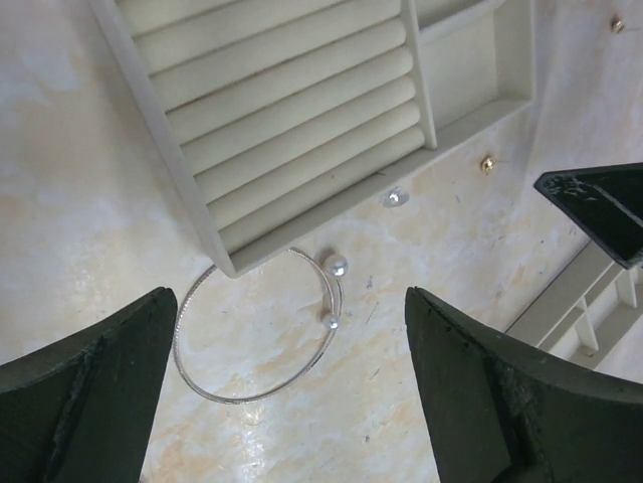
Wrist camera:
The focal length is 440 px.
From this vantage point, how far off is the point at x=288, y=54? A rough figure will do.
About 8 in.
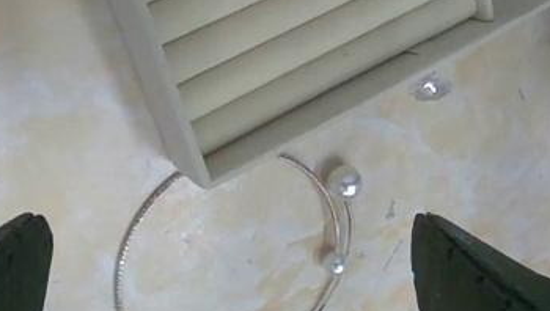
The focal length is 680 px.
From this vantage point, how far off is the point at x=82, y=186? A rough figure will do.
About 10 in.
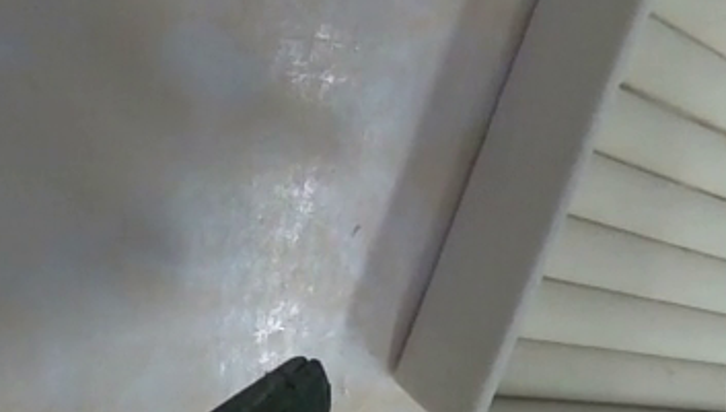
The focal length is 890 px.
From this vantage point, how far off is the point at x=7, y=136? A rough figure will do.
About 6 in.
